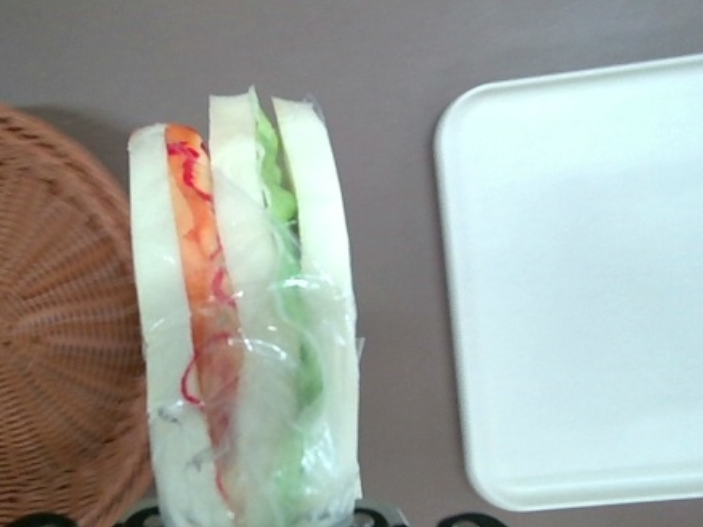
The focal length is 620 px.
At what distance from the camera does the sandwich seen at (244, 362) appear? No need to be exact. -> 4 inches
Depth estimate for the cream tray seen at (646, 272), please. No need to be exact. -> 15 inches
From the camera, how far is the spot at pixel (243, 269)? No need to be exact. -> 4 inches
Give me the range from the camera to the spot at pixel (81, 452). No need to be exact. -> 16 inches
